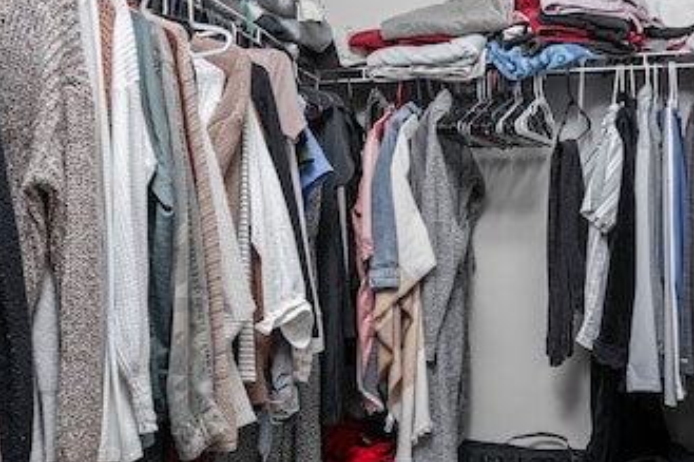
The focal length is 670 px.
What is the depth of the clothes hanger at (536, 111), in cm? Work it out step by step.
Opposite edges: (540, 75), (540, 144)
Real size ~ 22.3 cm
Size in the image = 144 - 75 = 69 px
Depth = focal length * real size / size in the image = 670 * 22.3 / 69 = 216.5 cm
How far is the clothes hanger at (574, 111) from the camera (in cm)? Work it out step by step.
Opposite edges: (583, 70), (562, 142)
Real size ~ 26.7 cm
Size in the image = sqrt((583 - 562)**2 + (142 - 70)**2) = 75 px
Depth = focal length * real size / size in the image = 670 * 26.7 / 75 = 238.5 cm
